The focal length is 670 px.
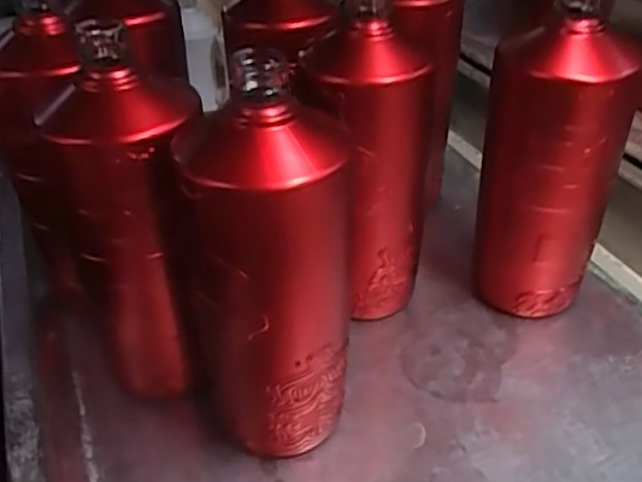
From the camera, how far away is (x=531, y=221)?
41.6 cm

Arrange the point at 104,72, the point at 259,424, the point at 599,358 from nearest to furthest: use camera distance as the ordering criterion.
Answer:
the point at 104,72 < the point at 259,424 < the point at 599,358

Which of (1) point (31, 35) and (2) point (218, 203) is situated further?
(1) point (31, 35)

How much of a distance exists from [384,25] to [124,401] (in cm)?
26.9

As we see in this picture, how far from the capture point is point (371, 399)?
15.89 inches

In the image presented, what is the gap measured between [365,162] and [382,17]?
80 millimetres

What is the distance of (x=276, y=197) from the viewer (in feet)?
0.874

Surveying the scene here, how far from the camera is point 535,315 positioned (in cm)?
46.2

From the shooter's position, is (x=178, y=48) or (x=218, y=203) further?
(x=178, y=48)

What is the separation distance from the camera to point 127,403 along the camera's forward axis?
409 mm

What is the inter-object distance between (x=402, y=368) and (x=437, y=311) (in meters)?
0.061

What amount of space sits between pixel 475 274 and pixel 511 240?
0.057 m

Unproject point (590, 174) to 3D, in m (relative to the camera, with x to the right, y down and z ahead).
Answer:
(0.157, -0.039, 0.391)

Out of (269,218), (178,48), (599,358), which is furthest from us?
(178,48)

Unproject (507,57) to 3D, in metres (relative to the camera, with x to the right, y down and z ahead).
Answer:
(0.107, -0.105, 0.386)

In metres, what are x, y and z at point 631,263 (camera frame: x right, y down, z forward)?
(0.259, 0.019, 0.562)

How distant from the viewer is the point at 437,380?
0.416 m

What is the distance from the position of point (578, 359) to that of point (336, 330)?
0.190 metres

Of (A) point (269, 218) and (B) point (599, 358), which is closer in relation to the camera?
(A) point (269, 218)

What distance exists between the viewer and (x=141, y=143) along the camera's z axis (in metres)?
0.300

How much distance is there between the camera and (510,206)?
16.37 inches

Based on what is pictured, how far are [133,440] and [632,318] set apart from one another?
335mm

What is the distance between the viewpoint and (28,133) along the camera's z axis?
379 millimetres
